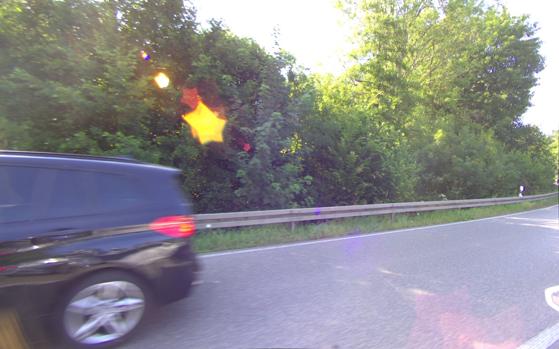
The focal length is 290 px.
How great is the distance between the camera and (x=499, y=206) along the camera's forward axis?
13.5m

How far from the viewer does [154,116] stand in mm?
9061

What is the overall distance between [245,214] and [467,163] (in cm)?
1821

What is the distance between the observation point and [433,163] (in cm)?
1643

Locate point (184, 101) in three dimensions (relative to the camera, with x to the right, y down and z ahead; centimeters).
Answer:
(-272, -202, 798)

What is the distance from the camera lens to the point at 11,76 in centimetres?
648

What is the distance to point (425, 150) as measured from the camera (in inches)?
614

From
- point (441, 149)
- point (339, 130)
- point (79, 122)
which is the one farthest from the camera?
point (441, 149)

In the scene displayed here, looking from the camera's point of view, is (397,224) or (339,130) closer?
(397,224)

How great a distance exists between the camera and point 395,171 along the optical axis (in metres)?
11.0

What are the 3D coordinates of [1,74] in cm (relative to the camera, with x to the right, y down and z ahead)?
(-633, -222, 648)

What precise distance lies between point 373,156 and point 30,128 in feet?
35.4

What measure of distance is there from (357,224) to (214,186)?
603 centimetres

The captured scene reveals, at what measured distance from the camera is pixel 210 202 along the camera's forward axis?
116 inches

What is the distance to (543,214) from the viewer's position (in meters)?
11.9

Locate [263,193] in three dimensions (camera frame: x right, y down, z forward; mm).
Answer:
(-530, 476, 8480)

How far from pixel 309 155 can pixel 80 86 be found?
743cm

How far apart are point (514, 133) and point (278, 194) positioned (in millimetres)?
34782

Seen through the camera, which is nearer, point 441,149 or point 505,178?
point 441,149

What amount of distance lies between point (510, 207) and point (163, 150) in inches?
624

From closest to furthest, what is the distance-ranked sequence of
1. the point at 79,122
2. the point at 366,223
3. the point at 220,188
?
the point at 220,188 → the point at 366,223 → the point at 79,122

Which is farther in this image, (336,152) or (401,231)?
(336,152)

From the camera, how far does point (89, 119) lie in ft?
27.1
